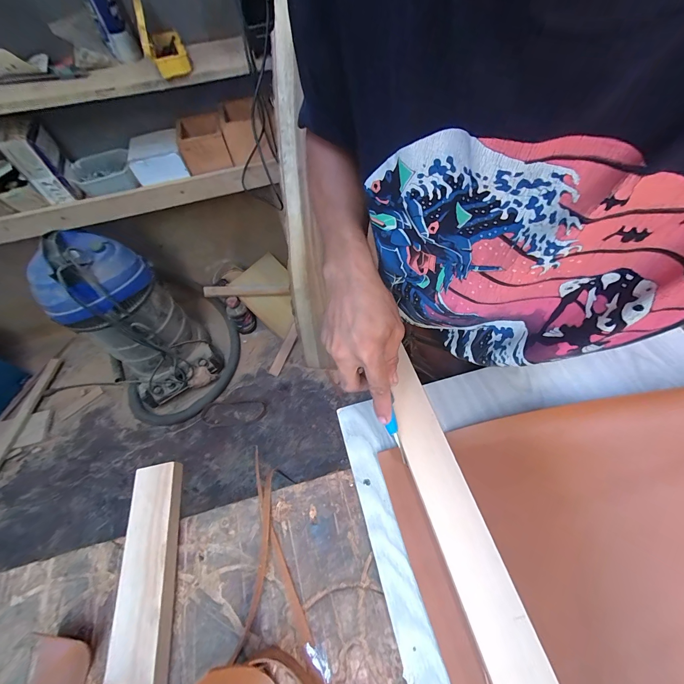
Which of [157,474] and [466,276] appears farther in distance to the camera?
[157,474]

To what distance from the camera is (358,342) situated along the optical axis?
0.284m

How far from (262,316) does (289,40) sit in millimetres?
973

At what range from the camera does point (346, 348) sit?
0.952ft

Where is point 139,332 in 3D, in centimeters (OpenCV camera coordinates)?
(-72.4, -3.2, 107.1)

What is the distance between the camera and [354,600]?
286 millimetres

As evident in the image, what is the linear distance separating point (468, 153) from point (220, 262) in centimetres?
144.0

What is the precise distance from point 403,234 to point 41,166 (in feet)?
3.302

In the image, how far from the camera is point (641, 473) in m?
0.325

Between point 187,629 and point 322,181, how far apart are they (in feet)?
1.563

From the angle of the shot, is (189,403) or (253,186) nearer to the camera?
(253,186)

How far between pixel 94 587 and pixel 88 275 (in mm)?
861

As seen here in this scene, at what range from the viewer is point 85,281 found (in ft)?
2.802

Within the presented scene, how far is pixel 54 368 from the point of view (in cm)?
142.3

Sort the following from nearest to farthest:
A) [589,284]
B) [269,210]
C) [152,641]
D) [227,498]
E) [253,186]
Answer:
1. [589,284]
2. [152,641]
3. [253,186]
4. [227,498]
5. [269,210]

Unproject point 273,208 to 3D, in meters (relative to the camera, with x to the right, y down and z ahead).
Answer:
(-0.286, -0.555, 1.243)

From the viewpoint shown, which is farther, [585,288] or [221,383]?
[221,383]

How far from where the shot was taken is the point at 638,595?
0.276 metres

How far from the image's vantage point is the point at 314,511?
12.88 inches

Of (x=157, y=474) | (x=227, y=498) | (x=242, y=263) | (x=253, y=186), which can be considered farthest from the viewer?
(x=242, y=263)

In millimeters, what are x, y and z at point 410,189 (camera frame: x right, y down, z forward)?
(54, -119, 234)

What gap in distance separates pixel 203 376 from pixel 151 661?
3.690ft

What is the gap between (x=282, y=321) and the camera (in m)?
1.412
